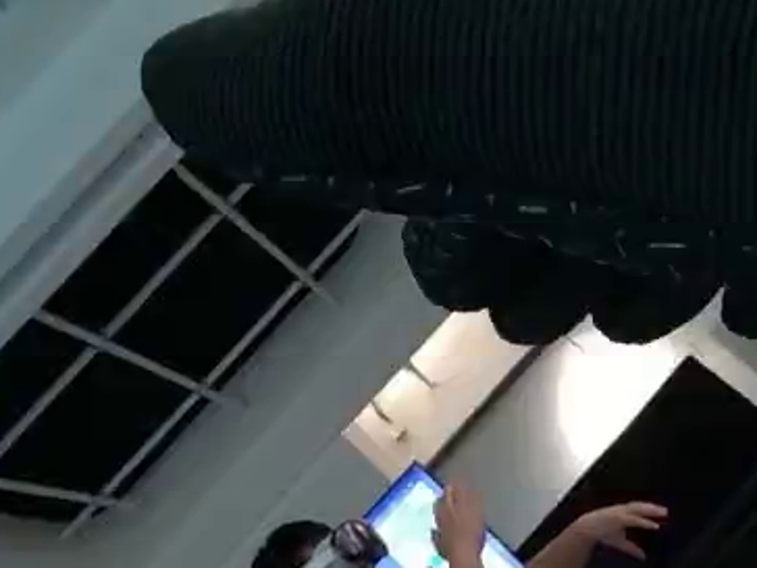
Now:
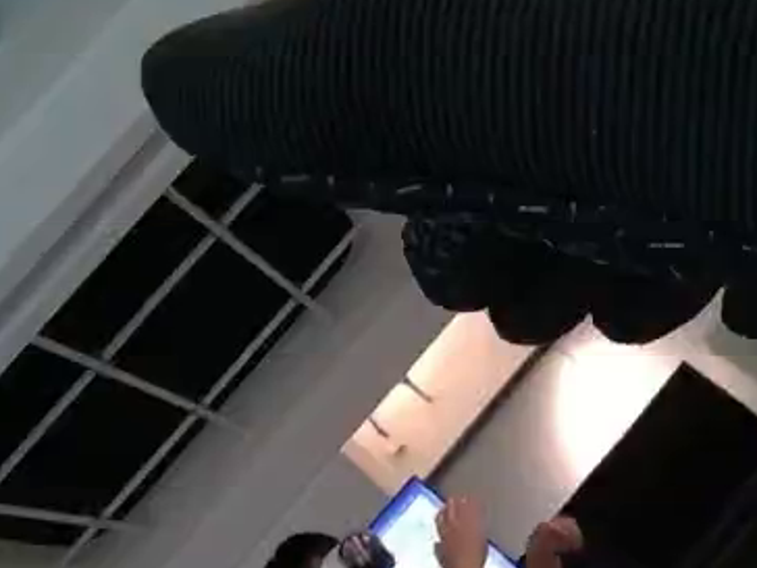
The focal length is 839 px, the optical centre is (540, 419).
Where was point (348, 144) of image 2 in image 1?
on the gripper
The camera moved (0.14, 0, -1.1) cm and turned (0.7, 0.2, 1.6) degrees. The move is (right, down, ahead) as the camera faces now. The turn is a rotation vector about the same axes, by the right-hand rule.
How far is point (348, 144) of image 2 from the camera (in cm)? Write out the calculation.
Same point in image 1: it moves with the camera, so can't triangulate
Estimated depth ≈ 7.7 cm
